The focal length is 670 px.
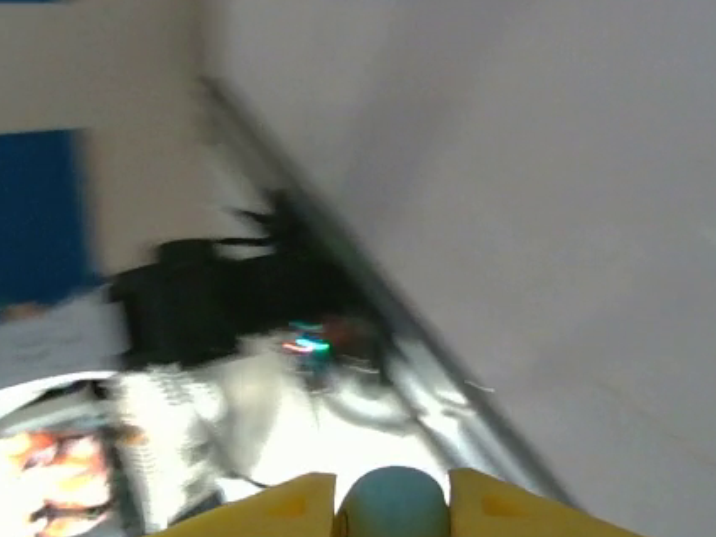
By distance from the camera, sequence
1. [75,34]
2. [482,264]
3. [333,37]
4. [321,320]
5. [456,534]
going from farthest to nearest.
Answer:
[75,34] > [321,320] > [333,37] > [482,264] > [456,534]

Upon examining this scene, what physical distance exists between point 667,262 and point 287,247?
34.2 cm

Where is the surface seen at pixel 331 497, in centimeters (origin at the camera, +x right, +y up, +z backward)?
(-0.3, -2.8, -8.1)

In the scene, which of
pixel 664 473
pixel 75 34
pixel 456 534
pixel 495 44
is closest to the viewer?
pixel 456 534

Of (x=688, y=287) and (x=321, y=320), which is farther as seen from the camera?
(x=321, y=320)

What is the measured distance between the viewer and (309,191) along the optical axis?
1.709ft

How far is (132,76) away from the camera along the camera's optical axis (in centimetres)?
67.3

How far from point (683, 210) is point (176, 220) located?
66.1cm

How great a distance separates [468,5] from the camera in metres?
0.310

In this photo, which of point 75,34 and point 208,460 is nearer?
point 75,34

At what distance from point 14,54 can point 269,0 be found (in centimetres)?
26.0

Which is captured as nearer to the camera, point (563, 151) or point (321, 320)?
point (563, 151)

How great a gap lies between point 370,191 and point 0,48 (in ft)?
1.317

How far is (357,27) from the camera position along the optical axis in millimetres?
407

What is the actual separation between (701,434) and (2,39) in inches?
24.90

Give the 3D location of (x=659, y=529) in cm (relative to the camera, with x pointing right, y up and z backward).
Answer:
(12.3, -10.6, -26.4)

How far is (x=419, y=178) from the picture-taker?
0.376 m

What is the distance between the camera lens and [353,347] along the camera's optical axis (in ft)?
1.547

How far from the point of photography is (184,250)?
44.7 centimetres

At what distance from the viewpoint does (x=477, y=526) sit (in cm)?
7.3

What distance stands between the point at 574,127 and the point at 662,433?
126 millimetres

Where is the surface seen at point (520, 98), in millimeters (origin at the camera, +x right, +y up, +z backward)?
(72, 75, -290)

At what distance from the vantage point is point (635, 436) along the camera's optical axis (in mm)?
266
